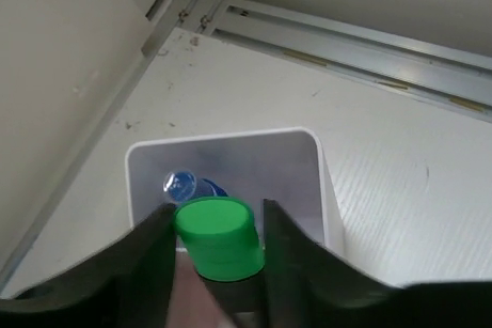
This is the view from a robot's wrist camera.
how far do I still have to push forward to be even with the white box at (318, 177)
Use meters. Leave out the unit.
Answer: 0.037
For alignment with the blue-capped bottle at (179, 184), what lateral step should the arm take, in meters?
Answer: 0.019 left
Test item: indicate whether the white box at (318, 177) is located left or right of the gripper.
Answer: right
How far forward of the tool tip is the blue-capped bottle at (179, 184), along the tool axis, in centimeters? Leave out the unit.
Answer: 3.3
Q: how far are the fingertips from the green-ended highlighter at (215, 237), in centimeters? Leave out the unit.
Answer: 1.7
